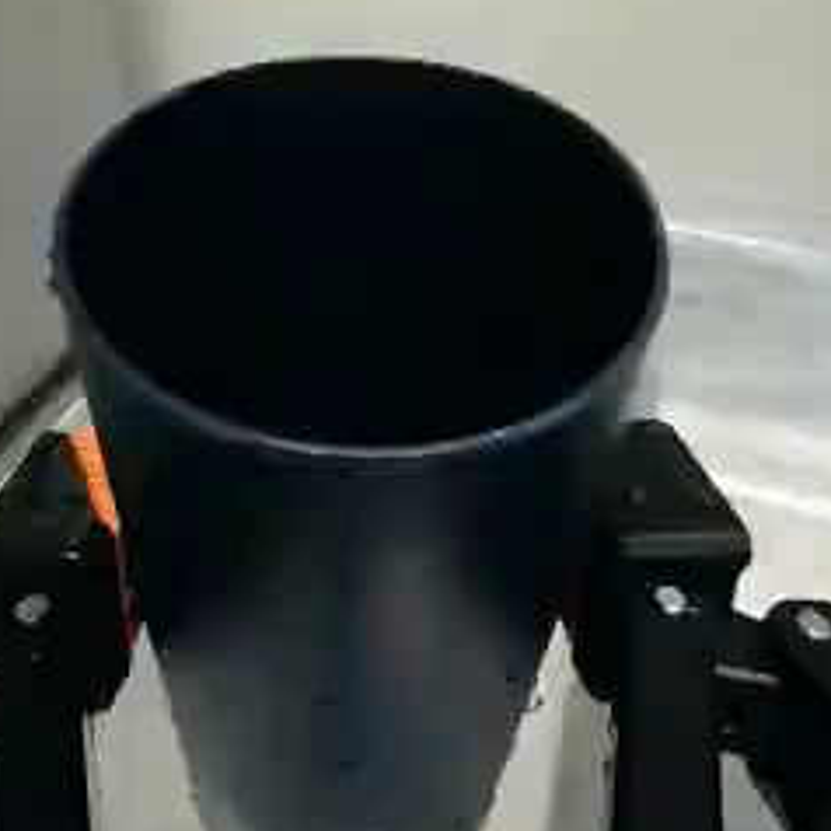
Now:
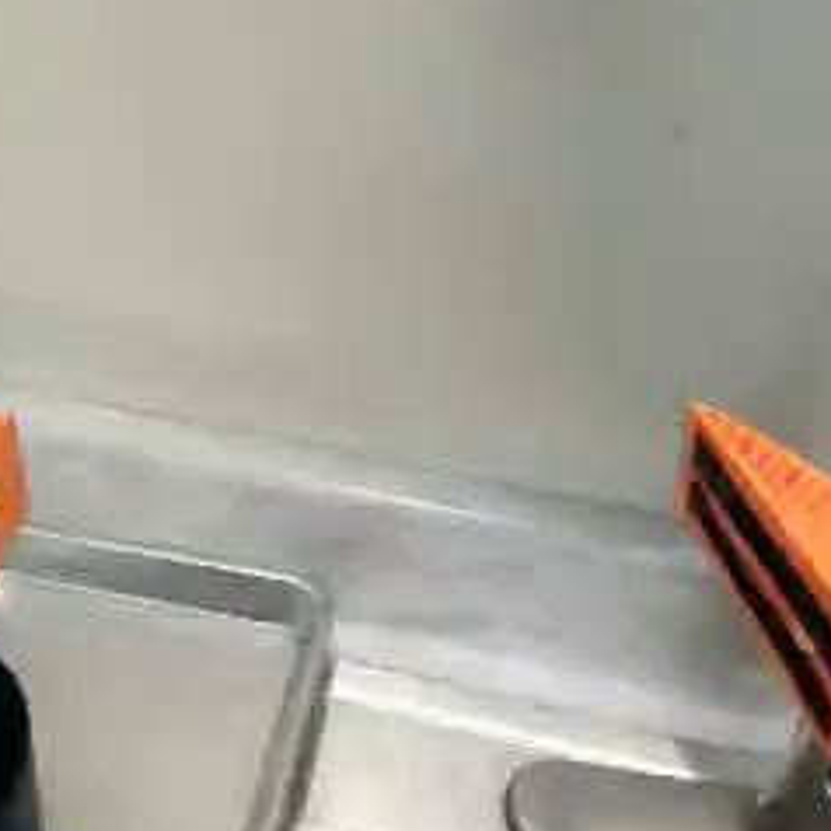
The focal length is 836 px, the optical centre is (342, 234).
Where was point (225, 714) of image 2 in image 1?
hidden
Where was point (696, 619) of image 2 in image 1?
out of view
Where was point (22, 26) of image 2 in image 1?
out of view
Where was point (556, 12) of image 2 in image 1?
out of view
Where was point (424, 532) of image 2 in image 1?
[785, 281]
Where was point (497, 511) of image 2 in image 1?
out of view
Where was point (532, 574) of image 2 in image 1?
out of view
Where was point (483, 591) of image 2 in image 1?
out of view
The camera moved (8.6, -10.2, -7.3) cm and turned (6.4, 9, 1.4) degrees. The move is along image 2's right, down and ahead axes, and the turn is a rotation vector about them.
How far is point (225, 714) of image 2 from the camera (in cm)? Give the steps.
Same point in image 1: hidden, so can't triangulate
Depth ~ 41.6 cm
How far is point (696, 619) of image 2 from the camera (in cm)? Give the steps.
Same point in image 1: out of view, so can't triangulate
Depth ~ 42.6 cm
